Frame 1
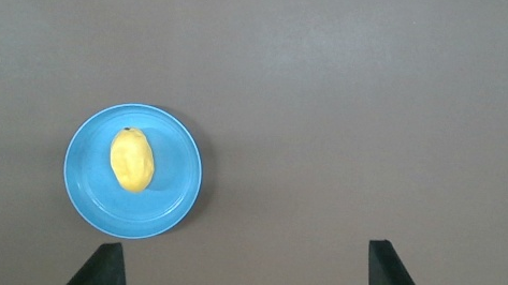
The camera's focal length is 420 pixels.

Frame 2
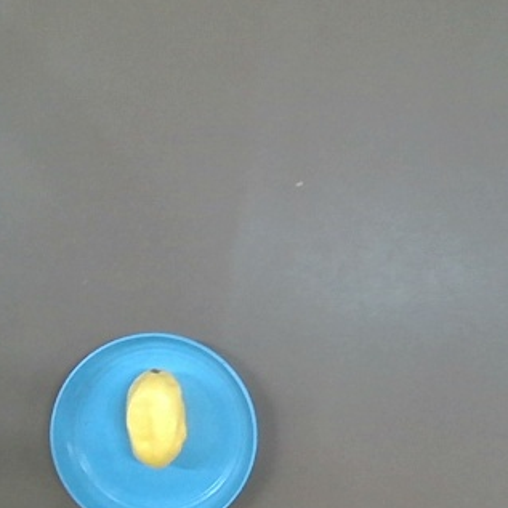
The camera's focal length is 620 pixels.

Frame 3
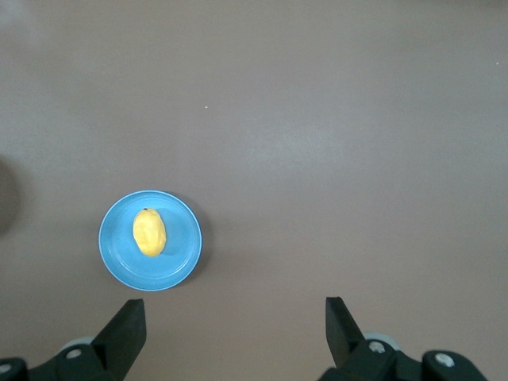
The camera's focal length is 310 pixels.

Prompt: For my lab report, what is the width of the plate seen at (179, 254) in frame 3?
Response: roughly 19.9 cm

